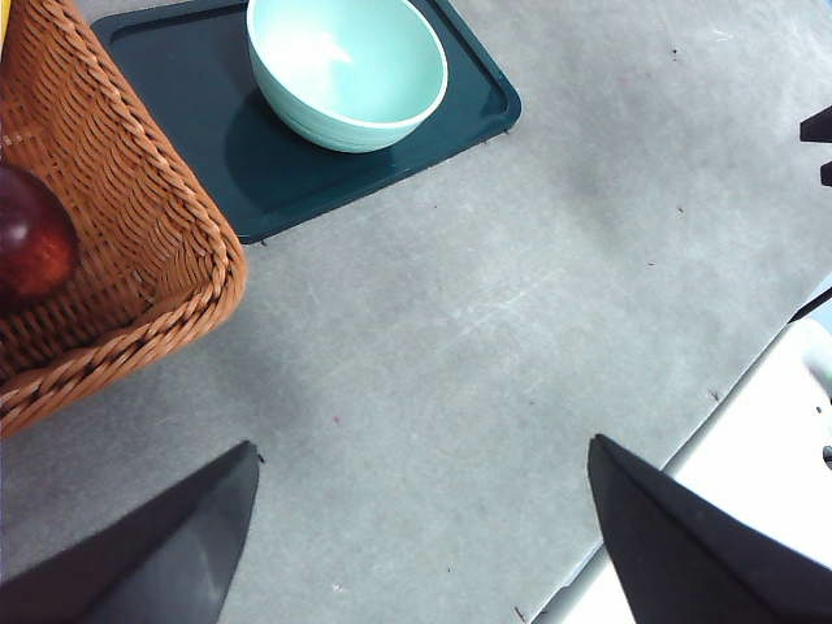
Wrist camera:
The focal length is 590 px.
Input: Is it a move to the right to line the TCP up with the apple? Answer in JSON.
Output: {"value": false}
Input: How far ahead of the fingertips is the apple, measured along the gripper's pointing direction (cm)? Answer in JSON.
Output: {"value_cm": 12.7}
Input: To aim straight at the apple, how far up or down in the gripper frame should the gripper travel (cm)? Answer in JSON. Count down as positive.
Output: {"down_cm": -1.5}
